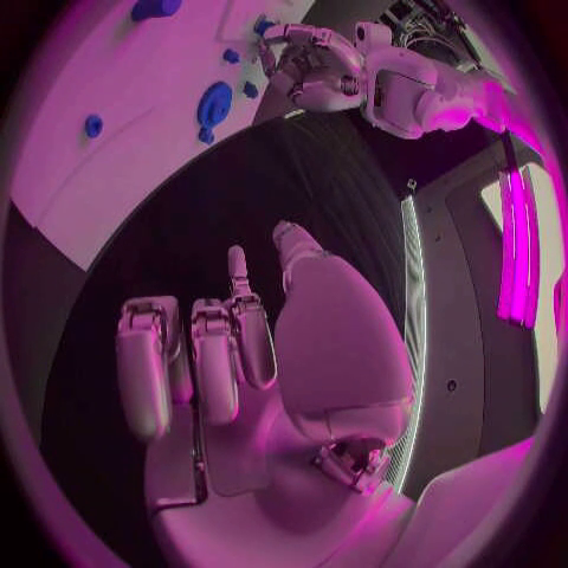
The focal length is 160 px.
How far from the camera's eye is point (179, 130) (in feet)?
0.488

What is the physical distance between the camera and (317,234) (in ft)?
2.824

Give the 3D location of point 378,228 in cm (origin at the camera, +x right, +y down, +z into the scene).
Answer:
(95.3, -42.6, 134.1)

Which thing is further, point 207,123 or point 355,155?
point 355,155

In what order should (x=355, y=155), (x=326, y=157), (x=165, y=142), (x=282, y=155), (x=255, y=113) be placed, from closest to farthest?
(x=165, y=142) < (x=255, y=113) < (x=282, y=155) < (x=326, y=157) < (x=355, y=155)

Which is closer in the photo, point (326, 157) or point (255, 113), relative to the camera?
point (255, 113)

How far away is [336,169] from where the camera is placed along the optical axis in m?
1.133

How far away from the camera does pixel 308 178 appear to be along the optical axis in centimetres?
90.8

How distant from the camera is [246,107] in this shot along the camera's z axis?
9.19 inches

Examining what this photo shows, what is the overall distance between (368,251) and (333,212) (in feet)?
1.425

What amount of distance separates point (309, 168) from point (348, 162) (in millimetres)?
689

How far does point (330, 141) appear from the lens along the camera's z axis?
1.204 metres

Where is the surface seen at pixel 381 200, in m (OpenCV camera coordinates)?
(1.220, -0.799, 1.585)

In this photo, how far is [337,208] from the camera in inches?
40.25

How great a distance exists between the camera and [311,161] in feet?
3.180

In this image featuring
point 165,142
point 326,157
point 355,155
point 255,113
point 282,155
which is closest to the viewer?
point 165,142

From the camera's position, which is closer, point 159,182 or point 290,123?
point 159,182

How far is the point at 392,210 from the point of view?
1770mm

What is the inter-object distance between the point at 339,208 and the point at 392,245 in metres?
0.949

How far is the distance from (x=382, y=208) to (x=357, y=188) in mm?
541

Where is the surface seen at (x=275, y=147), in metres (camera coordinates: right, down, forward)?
(-0.025, -0.628, 0.790)

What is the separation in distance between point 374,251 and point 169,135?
143.1cm

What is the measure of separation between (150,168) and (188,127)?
6.9 cm
